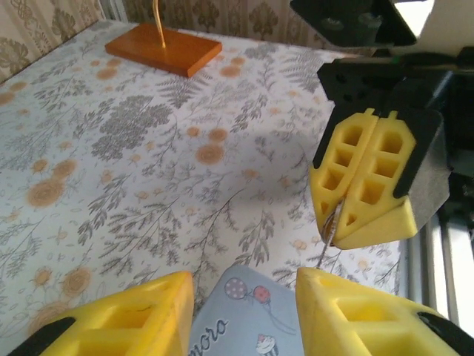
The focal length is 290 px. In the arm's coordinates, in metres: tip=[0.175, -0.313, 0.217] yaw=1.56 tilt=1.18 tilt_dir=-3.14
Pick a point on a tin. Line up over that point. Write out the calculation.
Tin: at (252, 319)
Where the gripper would land: below the image
Error right in the image ≈ 0.002 m
Error up in the image ≈ 0.024 m
Image right, in the arm's axes = (cos(yaw), sin(yaw)) = (cos(1.56), sin(1.56)) = (0.011, 1.000)
Image up, in the arm's axes = (-sin(yaw), cos(yaw)) = (-1.000, 0.011)
Move = error right × image right + error up × image up = 0.002 × (0.011, 1.000) + 0.024 × (-1.000, 0.011) = (-0.024, 0.002) m
Goal = tip + move = (0.175, -0.313) + (-0.024, 0.002) = (0.151, -0.311) m
Distance to move = √((-0.024)² + 0.002²) = 0.024 m
Lined up already (within 0.02 m)? 0.024 ≥ 0.02, so no
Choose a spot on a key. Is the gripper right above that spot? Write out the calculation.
Key: at (330, 226)
Where the gripper would land: below the image
Error right in the image ≈ 0.041 m
Error up in the image ≈ 0.038 m
Image right, in the arm's axes = (cos(yaw), sin(yaw)) = (cos(1.56), sin(1.56)) = (0.011, 1.000)
Image up, in the arm's axes = (-sin(yaw), cos(yaw)) = (-1.000, 0.011)
Move = error right × image right + error up × image up = 0.041 × (0.011, 1.000) + 0.038 × (-1.000, 0.011) = (-0.038, 0.041) m
Goal = tip + move = (0.175, -0.313) + (-0.038, 0.041) = (0.137, -0.272) m
Distance to move = √((-0.038)² + 0.041²) = 0.056 m
Lined up (within 0.02 m)? 0.056 ≥ 0.02, so no
